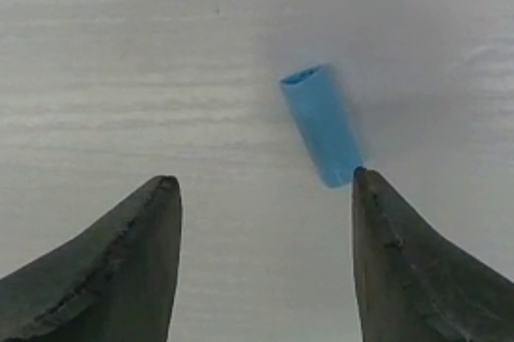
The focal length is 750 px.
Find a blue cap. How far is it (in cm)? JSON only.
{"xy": [310, 89], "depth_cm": 19.3}
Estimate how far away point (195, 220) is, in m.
0.215
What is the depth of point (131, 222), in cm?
11.3
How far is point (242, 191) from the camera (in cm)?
21.0
